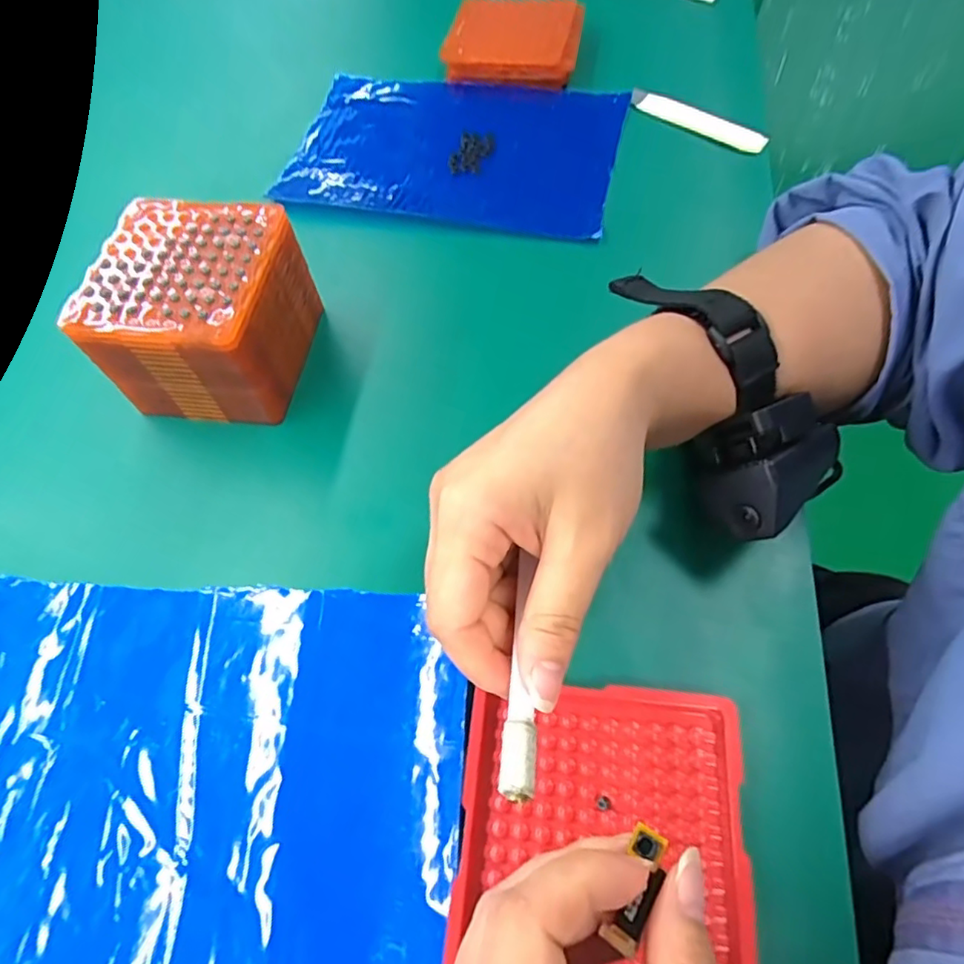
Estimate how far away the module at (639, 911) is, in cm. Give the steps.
Edge pixels: (656, 831), (615, 951)
Real span: about 3.3 cm
Span in the image = sqrt((656 - 615)^2 + (951 - 831)^2) = 127 px
Focal length: about 590 px
Depth = focal length * real span / span in the image = 590 * 3.3 / 127 = 15.3 cm
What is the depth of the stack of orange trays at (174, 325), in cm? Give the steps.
Edge pixels: (59, 315), (322, 313)
Real span: about 13.7 cm
Span in the image = sqrt((322 - 59)^2 + (315 - 313)^2) = 263 px
Depth = focal length * real span / span in the image = 590 * 13.7 / 263 = 30.7 cm
